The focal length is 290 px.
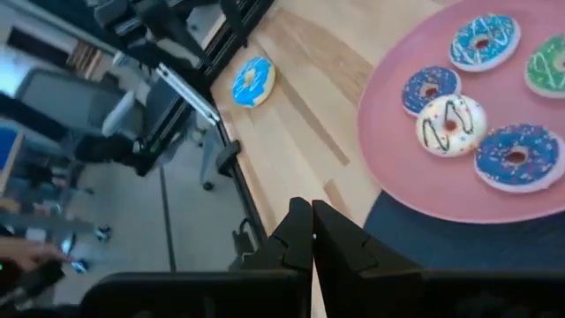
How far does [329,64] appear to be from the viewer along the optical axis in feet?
1.261

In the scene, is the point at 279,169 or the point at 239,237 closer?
the point at 239,237

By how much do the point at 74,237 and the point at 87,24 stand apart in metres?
4.047

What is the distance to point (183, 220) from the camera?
2.153 metres

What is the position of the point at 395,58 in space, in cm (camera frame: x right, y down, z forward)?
(11.5, -10.4, 28.8)

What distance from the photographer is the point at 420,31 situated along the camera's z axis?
0.276 m

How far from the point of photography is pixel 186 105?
24.11 inches

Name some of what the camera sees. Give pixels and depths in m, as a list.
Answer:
- pink plate (398, 191): 0.237 m

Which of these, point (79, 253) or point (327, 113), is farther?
point (79, 253)

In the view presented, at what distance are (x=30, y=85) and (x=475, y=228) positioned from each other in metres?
1.903

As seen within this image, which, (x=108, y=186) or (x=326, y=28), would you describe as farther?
(x=108, y=186)

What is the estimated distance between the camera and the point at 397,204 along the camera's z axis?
26.4 centimetres

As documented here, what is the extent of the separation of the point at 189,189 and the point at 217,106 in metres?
1.795

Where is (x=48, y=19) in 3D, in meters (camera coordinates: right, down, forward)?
(-0.358, -0.217, 0.436)

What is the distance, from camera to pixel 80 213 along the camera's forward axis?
141.97 inches

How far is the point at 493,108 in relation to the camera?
0.229 m

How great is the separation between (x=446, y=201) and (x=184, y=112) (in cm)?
54.3

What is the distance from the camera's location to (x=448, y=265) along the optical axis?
22.2cm
